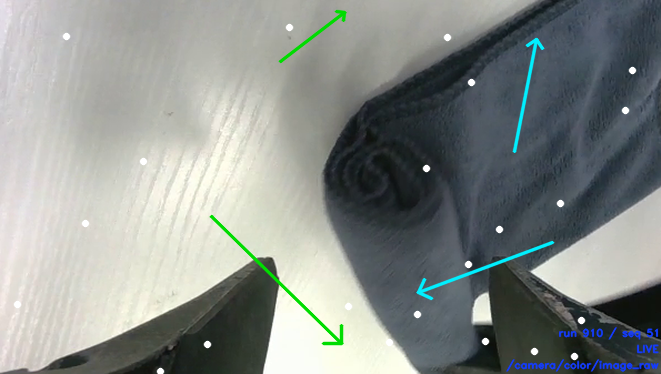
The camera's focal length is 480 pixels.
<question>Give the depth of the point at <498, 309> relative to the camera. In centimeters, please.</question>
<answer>12.9 cm</answer>
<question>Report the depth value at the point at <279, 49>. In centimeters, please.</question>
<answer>16.9 cm</answer>
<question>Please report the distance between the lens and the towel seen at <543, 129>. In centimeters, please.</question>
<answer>23.3 cm</answer>
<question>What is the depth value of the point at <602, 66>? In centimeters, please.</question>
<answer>22.9 cm</answer>
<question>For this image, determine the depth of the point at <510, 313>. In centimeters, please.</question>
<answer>11.6 cm</answer>
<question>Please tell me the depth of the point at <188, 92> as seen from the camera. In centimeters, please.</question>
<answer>16.5 cm</answer>
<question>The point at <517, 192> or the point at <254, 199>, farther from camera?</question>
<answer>the point at <517, 192></answer>
